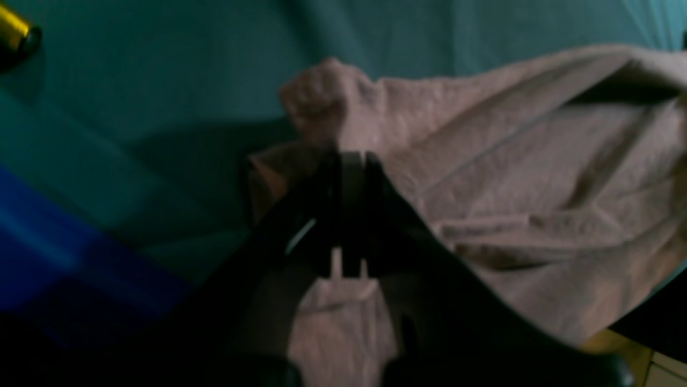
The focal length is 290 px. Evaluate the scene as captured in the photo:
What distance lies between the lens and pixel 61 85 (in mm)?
117

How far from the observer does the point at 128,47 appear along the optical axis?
123 millimetres

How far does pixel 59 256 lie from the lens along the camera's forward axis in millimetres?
95

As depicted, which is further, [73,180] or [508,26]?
[508,26]

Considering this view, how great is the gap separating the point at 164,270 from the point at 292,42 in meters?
0.12

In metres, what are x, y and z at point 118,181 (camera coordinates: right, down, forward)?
(-0.102, -0.007, 0.128)

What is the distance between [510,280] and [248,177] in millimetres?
182

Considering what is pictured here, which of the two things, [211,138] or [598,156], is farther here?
[598,156]

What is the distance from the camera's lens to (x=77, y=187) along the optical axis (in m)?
0.12

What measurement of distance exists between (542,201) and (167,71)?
23.4 cm

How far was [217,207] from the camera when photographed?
143 millimetres

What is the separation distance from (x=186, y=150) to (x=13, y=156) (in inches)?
2.48

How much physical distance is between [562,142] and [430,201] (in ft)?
0.37

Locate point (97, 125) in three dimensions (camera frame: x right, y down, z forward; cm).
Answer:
(-10.7, -3.0, 12.3)

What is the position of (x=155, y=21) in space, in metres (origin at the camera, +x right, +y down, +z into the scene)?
(-0.084, -0.076, 0.125)

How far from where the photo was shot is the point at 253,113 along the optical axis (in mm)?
143

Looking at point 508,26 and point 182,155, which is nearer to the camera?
point 182,155

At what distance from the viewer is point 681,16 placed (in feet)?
0.81

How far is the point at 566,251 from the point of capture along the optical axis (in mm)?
200

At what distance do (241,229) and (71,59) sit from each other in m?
0.10

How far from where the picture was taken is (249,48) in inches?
5.47
